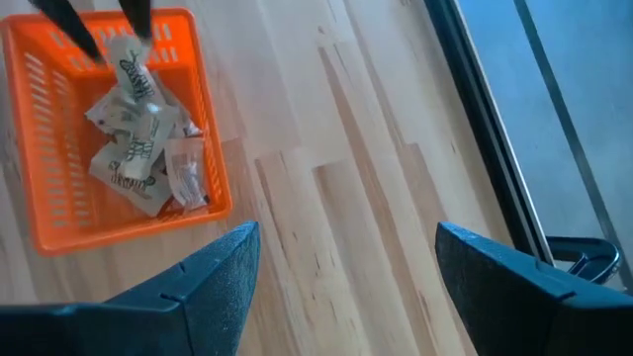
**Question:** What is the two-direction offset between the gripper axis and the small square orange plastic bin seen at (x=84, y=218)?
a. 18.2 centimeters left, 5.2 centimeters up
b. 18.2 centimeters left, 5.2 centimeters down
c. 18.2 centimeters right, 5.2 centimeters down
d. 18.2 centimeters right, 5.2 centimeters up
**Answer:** b. 18.2 centimeters left, 5.2 centimeters down

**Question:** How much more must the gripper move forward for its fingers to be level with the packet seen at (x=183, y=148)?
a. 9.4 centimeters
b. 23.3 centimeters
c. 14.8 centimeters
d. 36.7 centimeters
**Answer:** c. 14.8 centimeters

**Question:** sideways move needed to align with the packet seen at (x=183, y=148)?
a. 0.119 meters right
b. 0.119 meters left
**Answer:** b. 0.119 meters left

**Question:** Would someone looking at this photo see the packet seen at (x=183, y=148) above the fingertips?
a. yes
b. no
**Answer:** a. yes

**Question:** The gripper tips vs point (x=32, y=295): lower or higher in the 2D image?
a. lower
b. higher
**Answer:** b. higher

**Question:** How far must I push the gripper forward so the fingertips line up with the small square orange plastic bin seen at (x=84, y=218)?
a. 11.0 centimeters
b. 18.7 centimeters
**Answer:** a. 11.0 centimeters

